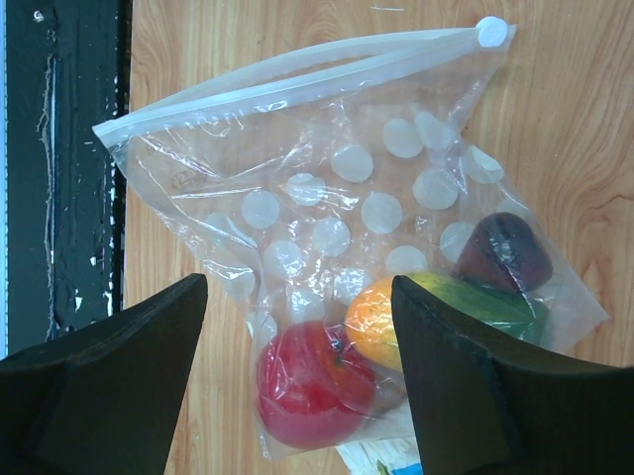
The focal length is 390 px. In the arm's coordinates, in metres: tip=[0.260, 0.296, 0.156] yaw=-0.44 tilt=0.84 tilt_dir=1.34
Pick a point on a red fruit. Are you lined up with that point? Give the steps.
Red fruit: at (315, 383)
Where the gripper would land if it went straight down: (347, 252)
Gap right in the picture ≈ -0.009 m
Gap up in the picture ≈ -0.070 m
Picture right, in the arm's axes = (cos(yaw), sin(yaw)) = (cos(-0.44), sin(-0.44)) = (0.905, -0.426)
Picture up, in the arm's axes = (-sin(yaw), cos(yaw)) = (0.426, 0.905)
Move = gap right × picture right + gap up × picture up = -0.009 × (0.905, -0.426) + (-0.070) × (0.426, 0.905) = (-0.038, -0.060) m
Target = tip + move = (0.260, 0.296) + (-0.038, -0.060) = (0.222, 0.236) m
Length of the move = √((-0.038)² + (-0.060)²) = 0.071 m
Lined up (within 0.02 m)? 0.071 ≥ 0.02, so no
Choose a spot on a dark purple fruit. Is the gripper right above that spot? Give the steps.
Dark purple fruit: at (505, 257)
Where the gripper would land if it went straight down: (347, 252)
Gap right in the picture ≈ 0.098 m
Gap up in the picture ≈ 0.004 m
Picture right, in the arm's axes = (cos(yaw), sin(yaw)) = (cos(-0.44), sin(-0.44)) = (0.905, -0.426)
Picture up, in the arm's axes = (-sin(yaw), cos(yaw)) = (0.426, 0.905)
Move = gap right × picture right + gap up × picture up = 0.098 × (0.905, -0.426) + 0.004 × (0.426, 0.905) = (0.090, -0.038) m
Target = tip + move = (0.260, 0.296) + (0.090, -0.038) = (0.350, 0.258) m
Length of the move = √(0.090² + (-0.038)²) = 0.098 m
Lined up (within 0.02 m)? 0.098 ≥ 0.02, so no
